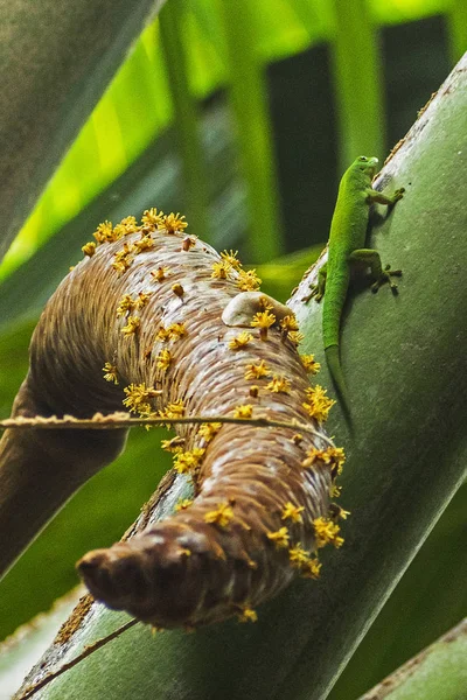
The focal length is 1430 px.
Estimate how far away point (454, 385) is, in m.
0.866
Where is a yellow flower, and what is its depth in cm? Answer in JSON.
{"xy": [325, 457], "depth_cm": 69.7}
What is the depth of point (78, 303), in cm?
96.3
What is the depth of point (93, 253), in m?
0.994
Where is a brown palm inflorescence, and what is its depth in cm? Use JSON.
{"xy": [195, 375], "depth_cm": 78.3}
